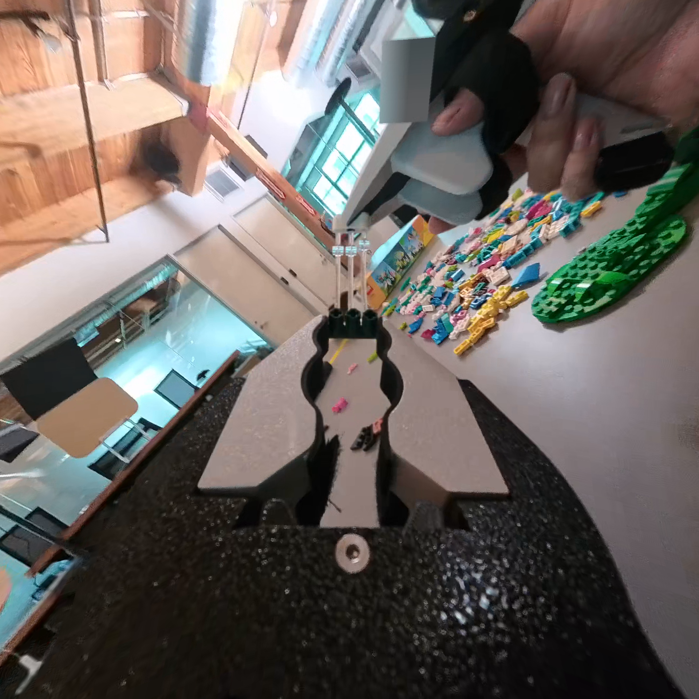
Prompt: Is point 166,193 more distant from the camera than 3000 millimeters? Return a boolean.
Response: True

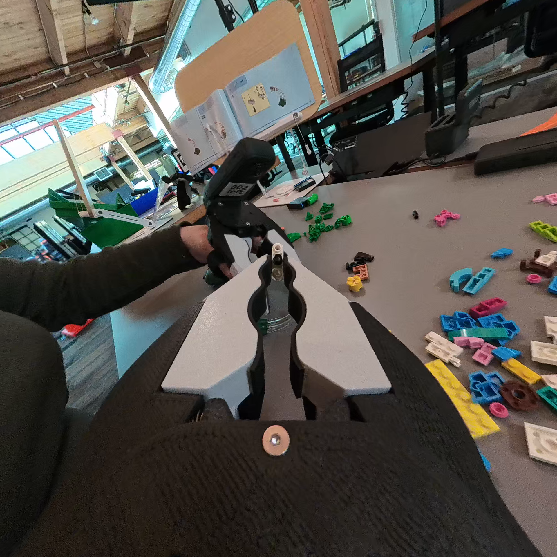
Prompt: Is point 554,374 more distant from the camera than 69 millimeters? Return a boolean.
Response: True

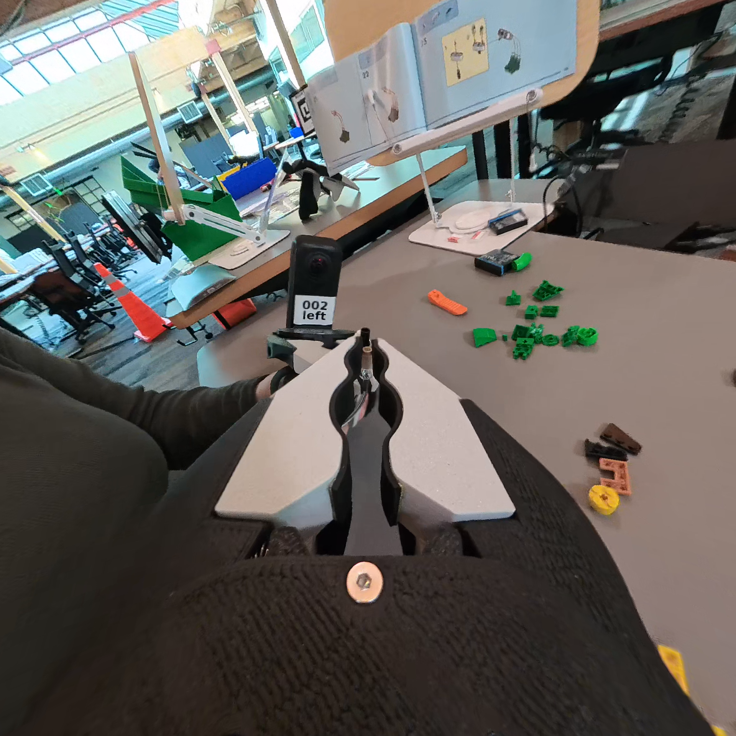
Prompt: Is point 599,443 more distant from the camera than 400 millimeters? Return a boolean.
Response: False

